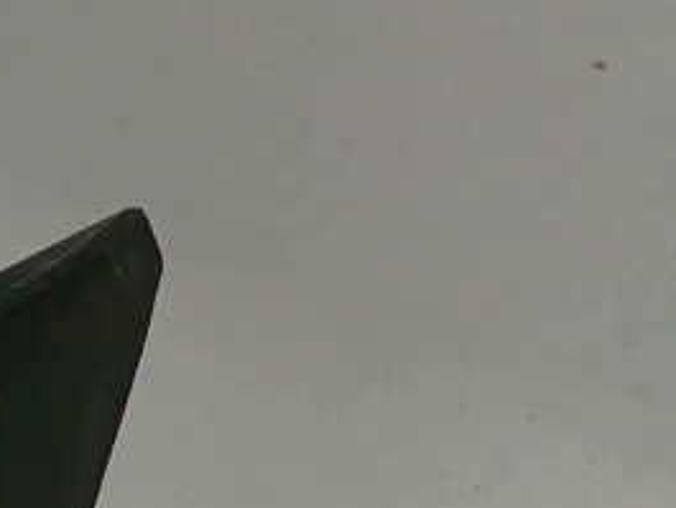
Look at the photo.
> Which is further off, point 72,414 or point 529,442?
point 529,442
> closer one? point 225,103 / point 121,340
point 121,340
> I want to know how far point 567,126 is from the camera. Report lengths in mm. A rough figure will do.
502
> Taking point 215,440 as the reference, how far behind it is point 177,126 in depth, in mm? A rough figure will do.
81
